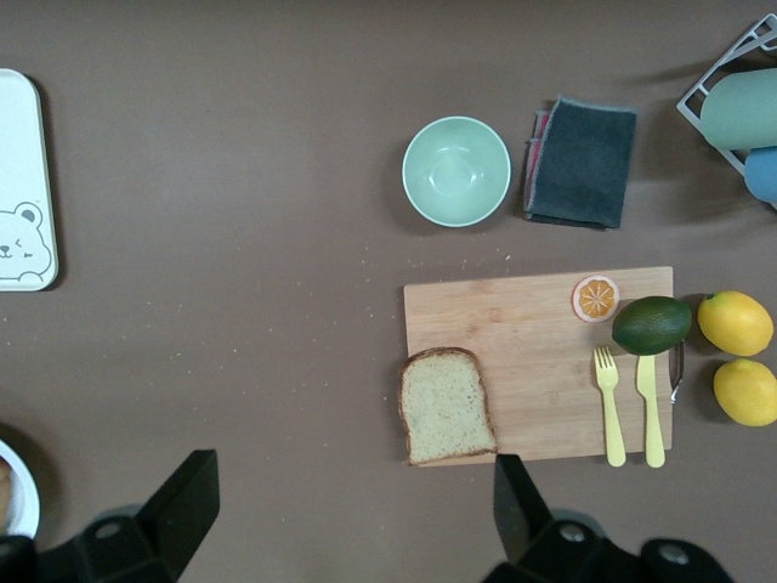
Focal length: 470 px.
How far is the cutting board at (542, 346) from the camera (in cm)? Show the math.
Actual size ≈ 23.6 cm
Endpoints: (537, 276), (550, 458)
Size in the image = sqrt((550 - 537)^2 + (458 - 276)^2) = 182 px
Depth = focal length * actual size / size in the image = 470 * 23.6 / 182 = 60.9 cm
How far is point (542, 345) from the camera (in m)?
0.582
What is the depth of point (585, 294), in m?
0.568
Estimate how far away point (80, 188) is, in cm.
58.5
